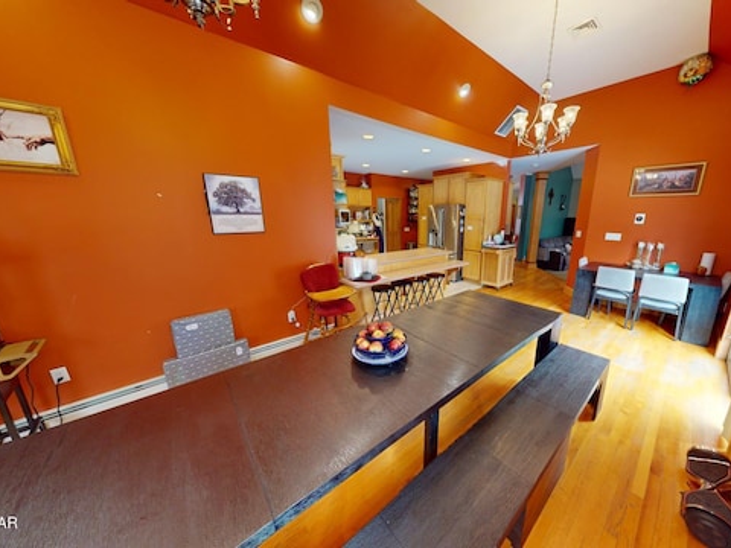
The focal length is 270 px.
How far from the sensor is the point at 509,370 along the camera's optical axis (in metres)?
2.33

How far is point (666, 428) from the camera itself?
5.16ft

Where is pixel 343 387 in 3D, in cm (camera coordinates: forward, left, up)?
(117, 6, -48)

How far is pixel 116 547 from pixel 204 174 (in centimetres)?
235

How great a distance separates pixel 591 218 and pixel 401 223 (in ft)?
16.1

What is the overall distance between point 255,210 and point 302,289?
901mm

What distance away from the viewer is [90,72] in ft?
6.74

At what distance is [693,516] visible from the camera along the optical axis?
1039 mm

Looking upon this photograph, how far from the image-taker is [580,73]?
3.02 meters

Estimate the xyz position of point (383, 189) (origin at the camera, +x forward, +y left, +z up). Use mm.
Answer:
(7274, -642, 2281)

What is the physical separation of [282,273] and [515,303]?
221 cm

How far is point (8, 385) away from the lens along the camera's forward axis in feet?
6.34

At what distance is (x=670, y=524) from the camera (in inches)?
42.9

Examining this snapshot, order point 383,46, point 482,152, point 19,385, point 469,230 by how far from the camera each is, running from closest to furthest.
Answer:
point 19,385 < point 383,46 < point 482,152 < point 469,230

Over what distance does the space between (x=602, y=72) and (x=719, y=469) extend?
4.17m

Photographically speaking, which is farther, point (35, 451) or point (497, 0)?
point (497, 0)

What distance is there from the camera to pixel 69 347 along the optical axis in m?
2.27

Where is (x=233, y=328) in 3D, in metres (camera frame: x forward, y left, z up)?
(2.72, 1.12, -0.49)

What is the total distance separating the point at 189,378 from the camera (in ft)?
8.29

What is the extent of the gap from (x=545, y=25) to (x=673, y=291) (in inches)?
124

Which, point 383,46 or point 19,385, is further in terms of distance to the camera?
point 383,46

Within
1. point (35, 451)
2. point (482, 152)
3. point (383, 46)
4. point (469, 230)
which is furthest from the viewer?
point (469, 230)
